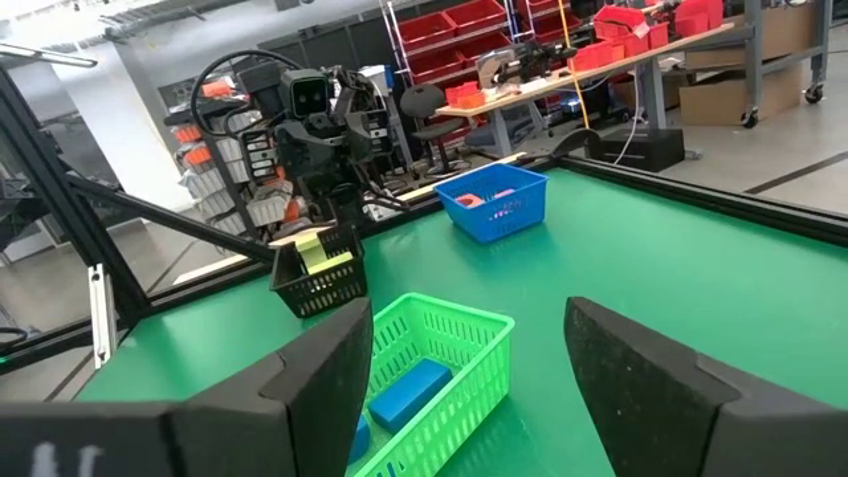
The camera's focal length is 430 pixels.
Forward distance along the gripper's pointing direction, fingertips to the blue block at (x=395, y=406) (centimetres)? 13.4 cm in the pointing direction.
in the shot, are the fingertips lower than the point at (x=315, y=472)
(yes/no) No.
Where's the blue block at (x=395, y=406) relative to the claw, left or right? Left, judging by the image.
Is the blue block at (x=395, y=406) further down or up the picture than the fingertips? The blue block at (x=395, y=406) is further down in the picture.
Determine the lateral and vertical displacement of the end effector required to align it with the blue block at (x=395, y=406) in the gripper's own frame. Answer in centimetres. The gripper should go 3.1 cm to the left and 14.9 cm down.
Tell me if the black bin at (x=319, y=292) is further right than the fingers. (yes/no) no
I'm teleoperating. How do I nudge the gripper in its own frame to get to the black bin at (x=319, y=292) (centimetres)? Using the gripper's own axes, the move from the fingertips to the black bin at (x=319, y=292) is 12.9 cm to the left, 16.4 cm down and 32.7 cm forward.
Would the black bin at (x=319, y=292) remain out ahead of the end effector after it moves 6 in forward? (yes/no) yes
